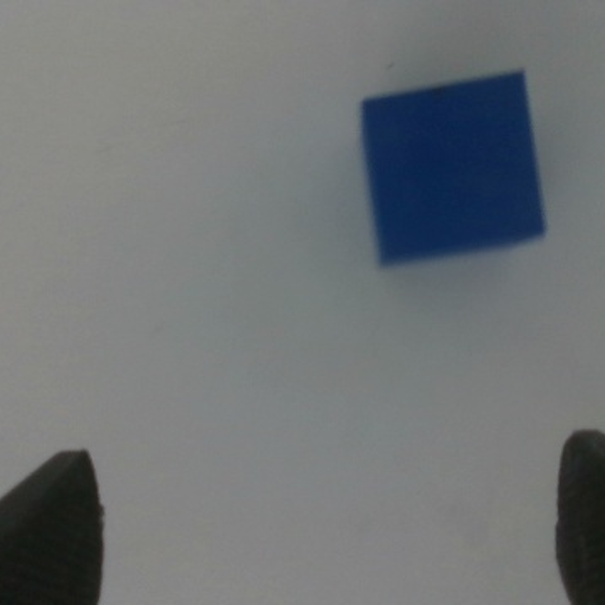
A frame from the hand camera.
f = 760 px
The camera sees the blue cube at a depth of 22.5 cm.
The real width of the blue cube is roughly 4.9 cm.
